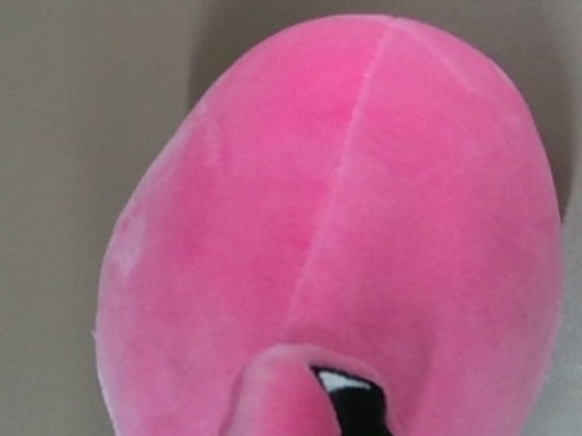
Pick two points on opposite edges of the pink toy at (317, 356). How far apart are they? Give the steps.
Actual size ~ 12.8 cm
Endpoints: (98, 356), (549, 356)
Size in pixels = 549 - 98 = 451 px
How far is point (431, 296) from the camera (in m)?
0.177
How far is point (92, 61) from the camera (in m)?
0.301
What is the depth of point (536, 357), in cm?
22.1
